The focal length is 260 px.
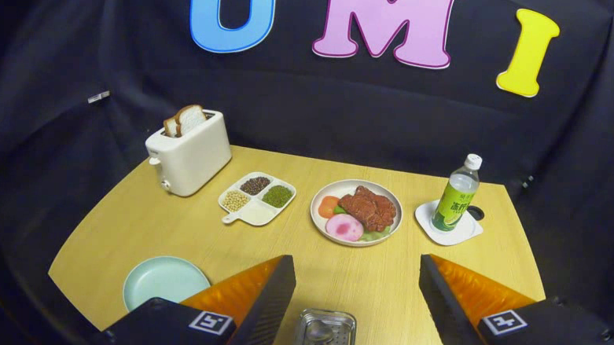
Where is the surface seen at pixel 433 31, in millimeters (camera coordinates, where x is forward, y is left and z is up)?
(446, -267, 370)

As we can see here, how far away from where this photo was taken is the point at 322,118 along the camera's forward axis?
699 mm

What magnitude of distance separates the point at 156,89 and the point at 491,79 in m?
1.079

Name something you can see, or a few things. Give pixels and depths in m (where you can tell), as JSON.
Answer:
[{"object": "divided dish", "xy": [257, 198], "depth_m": 0.614}, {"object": "bottle", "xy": [457, 194], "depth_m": 0.400}, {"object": "toaster", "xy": [189, 153], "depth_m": 0.583}, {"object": "wooden table", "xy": [183, 236], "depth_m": 0.528}, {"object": "pale plate", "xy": [163, 281], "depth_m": 0.410}, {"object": "wire cutlery holder", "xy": [325, 335]}]

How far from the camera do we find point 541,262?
20.67 inches

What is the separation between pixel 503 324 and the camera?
0.172ft

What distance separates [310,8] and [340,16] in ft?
0.257

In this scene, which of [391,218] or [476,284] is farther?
[391,218]

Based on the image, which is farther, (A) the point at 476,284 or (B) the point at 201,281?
(B) the point at 201,281

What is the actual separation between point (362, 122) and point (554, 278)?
827 mm

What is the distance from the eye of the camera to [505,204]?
0.524 metres

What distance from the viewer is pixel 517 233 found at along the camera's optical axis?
0.437 meters

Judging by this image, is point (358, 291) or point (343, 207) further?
point (343, 207)

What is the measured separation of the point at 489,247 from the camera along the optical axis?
1.391 feet

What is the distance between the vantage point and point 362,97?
0.621m

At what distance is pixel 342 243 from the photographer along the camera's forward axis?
48.5 cm

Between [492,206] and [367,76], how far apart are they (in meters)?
0.500

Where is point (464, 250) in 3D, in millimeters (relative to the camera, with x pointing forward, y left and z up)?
(433, -310, -190)
